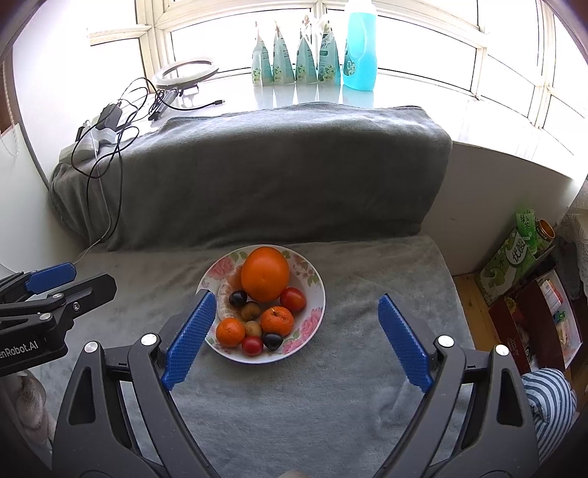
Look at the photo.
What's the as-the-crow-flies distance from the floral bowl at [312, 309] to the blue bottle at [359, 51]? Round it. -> About 58 centimeters.
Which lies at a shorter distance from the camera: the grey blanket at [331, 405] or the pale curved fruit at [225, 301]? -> The grey blanket.
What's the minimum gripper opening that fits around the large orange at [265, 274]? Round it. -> About 6 centimeters.
